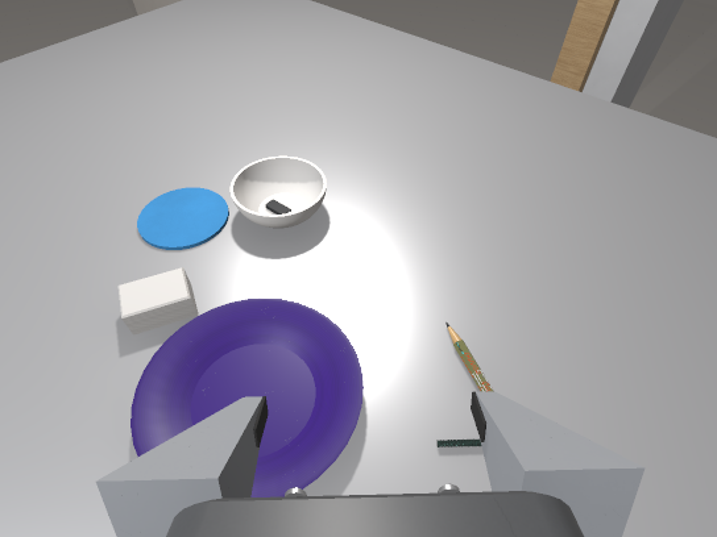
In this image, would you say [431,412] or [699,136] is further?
[699,136]

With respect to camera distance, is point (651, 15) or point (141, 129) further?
point (651, 15)

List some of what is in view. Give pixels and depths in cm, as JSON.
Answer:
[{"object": "plate", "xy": [256, 365], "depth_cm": 33.3}, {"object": "bowl", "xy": [280, 187], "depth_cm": 46.4}, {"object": "bolt", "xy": [458, 442], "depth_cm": 29.3}, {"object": "pencil", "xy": [469, 362], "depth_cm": 33.0}, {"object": "block", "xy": [157, 300], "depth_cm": 34.6}, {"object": "coaster", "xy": [183, 219], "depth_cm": 43.7}]

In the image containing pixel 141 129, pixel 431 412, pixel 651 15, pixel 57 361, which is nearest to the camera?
pixel 431 412

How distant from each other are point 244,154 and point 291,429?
32.9cm

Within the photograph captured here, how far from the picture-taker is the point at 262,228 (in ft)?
1.43

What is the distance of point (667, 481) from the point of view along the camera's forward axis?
11.12 inches

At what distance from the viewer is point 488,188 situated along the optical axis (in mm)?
476

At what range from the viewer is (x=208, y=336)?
1.117 feet

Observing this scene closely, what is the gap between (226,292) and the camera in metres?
0.38

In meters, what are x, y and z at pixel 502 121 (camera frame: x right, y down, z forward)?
(0.180, -0.183, 0.563)

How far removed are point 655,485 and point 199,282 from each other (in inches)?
14.60

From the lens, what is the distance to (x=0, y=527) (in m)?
0.27

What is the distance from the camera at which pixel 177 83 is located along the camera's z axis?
2.022 feet

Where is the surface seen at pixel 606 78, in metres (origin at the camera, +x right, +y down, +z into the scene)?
(0.623, -0.476, 1.128)

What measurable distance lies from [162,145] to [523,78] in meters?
0.49

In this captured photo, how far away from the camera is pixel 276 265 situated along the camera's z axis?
1.325 ft

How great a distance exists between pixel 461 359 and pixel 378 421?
79mm
